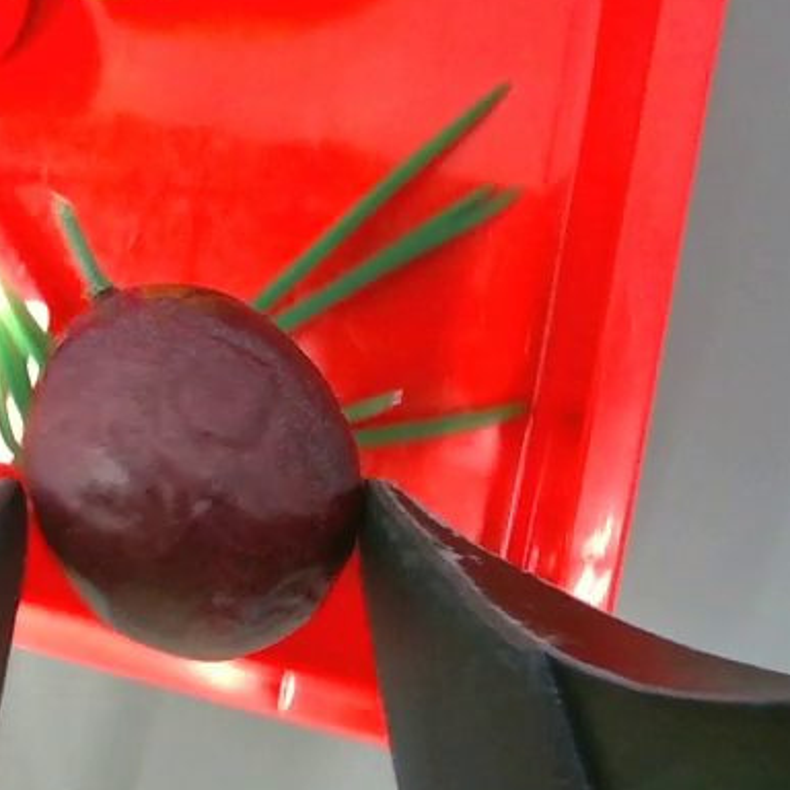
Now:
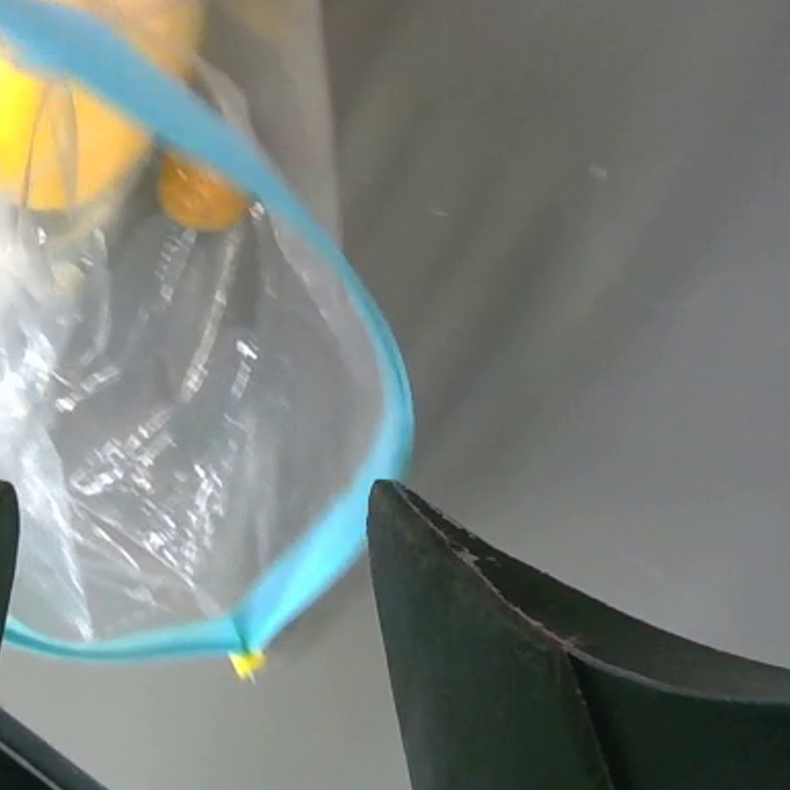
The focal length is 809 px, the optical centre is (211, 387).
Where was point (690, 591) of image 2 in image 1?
out of view
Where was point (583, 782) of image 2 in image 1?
on the gripper
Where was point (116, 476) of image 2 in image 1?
out of view
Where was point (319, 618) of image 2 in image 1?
out of view
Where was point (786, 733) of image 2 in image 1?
on the gripper
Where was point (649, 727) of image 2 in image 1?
on the gripper
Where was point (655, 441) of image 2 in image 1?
out of view
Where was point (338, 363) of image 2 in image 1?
out of view
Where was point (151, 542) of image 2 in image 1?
out of view
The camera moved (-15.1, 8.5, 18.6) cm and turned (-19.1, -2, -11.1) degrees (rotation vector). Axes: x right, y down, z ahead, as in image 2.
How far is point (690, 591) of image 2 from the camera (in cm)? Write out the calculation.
Same point in image 1: out of view, so can't triangulate
Estimated depth ≈ 19.4 cm
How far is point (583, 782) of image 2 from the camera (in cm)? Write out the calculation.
Same point in image 1: it moves with the camera, so can't triangulate
Estimated depth ≈ 6.6 cm
